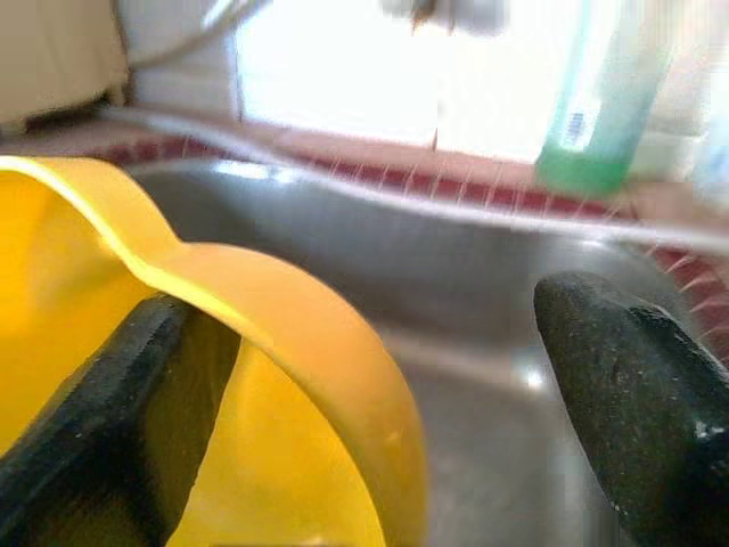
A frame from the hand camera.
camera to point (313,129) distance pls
40.5 centimeters
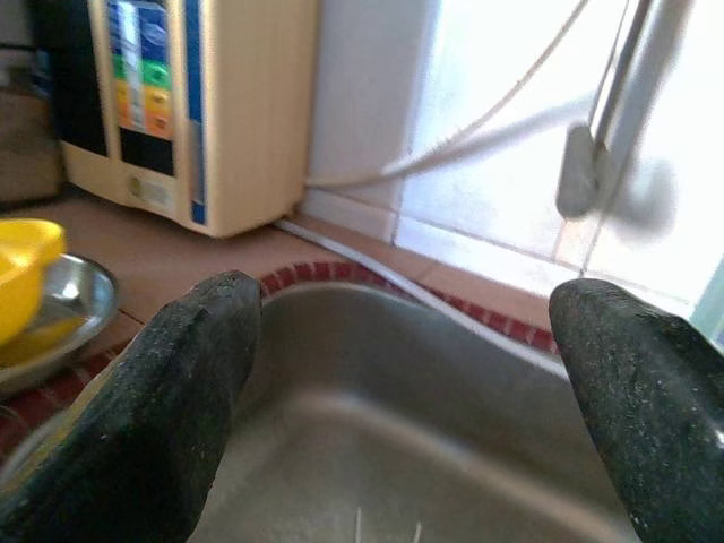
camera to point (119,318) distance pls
30.1 centimeters
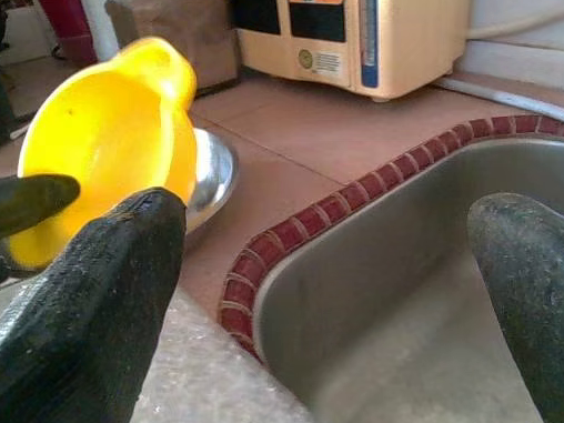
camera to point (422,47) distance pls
37.4 centimeters
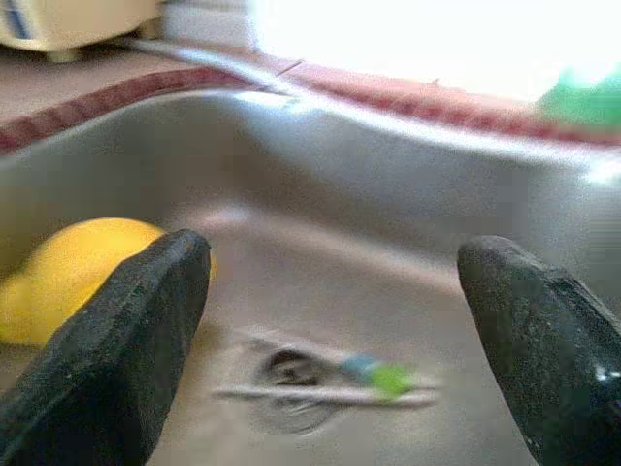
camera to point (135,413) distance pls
6.1 centimeters
